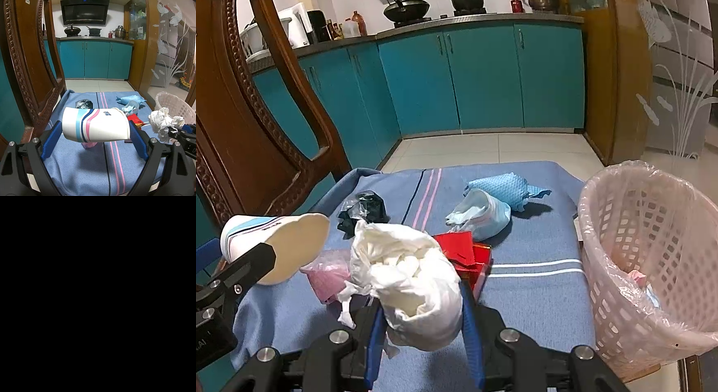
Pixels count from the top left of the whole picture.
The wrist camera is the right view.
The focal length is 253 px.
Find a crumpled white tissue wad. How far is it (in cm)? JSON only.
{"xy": [413, 287], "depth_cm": 10.2}
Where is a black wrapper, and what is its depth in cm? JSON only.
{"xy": [364, 209], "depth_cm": 36.2}
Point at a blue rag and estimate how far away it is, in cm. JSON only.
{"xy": [501, 191], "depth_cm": 31.5}
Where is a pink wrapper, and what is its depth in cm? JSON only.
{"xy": [329, 277], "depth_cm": 24.5}
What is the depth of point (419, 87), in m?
1.441
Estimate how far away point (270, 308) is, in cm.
27.9
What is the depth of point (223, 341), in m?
0.074
